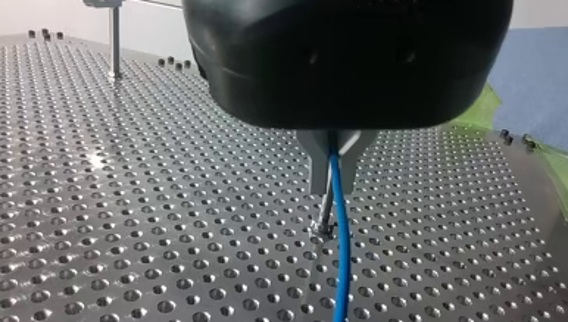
**How far would I have to move to get from the spot at pixel [143, 161] to the thin post at [322, 218] in a straight line (centimeters)? Reply in plain English.**
A straight line from the spot at pixel [143, 161] to the thin post at [322, 218] would be 17.0 centimeters long.

**The thin post at [322, 218] and the spot at pixel [81, 125]: which of them is farther from the lens? Reply in plain English.**
Of the thin post at [322, 218] and the spot at pixel [81, 125], the one farther from the camera is the spot at pixel [81, 125].

**distance camera the spot at pixel [93, 12]
In centimeters, please. Reply in plain English.**
The camera is separated from the spot at pixel [93, 12] by 125.2 centimeters.

**In this picture, how far from the camera is the spot at pixel [164, 185] (centimeters)? Reply in plain English.**
The range from the camera to the spot at pixel [164, 185] is 36.0 centimeters.

